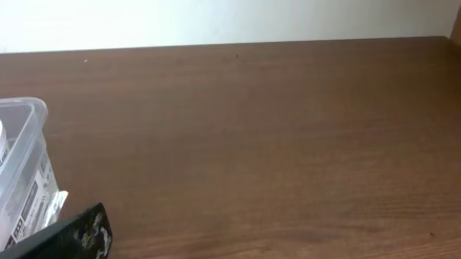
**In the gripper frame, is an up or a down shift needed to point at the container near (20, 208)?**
Down.

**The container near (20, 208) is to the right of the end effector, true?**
No.

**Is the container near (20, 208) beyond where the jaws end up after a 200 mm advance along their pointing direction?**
No.

